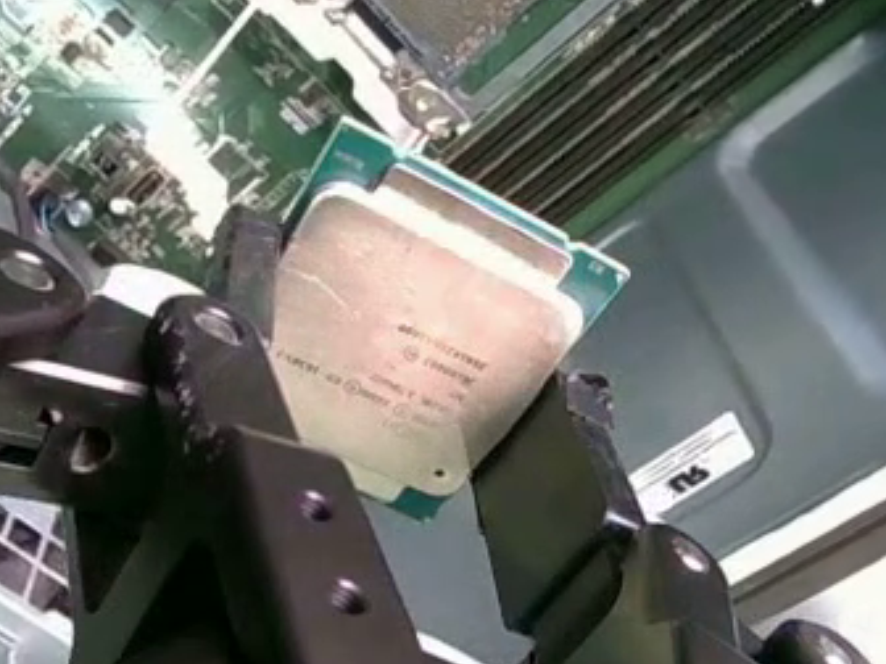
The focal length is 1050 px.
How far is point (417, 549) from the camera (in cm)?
27.9
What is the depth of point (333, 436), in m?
0.155
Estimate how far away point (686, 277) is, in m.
0.273
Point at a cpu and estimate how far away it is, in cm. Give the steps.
Position in the image: (433, 312)
Edges: (277, 258), (533, 400)
Span in pixels = √((533 - 277)² + (400 - 258)²) = 293 px
Physical span ≈ 4.2 cm
Distance from the camera = focal length · physical span / span in pixels = 1050 · 4.2 / 293 = 15.1 cm
